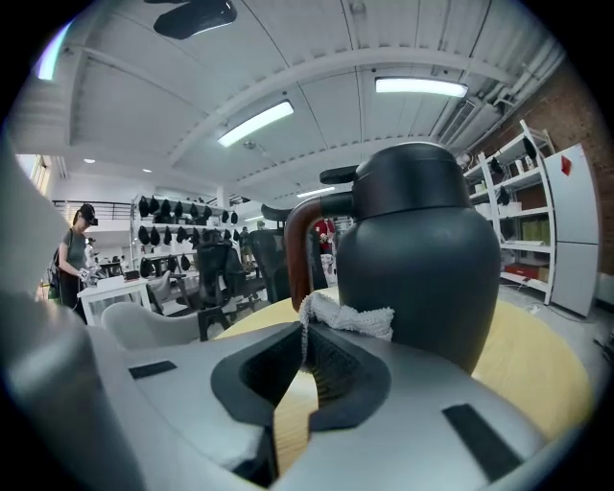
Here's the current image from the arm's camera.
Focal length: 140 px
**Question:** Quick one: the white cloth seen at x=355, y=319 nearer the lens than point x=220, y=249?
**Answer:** yes

